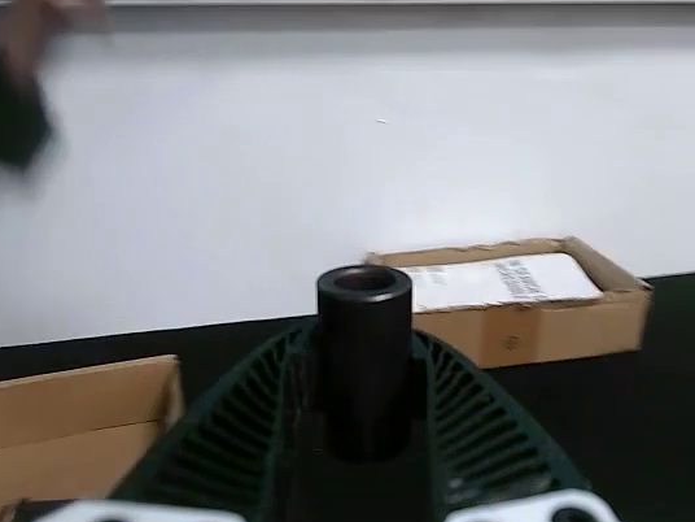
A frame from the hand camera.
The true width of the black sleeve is 1.9 centimeters.
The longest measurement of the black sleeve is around 4.1 centimeters.
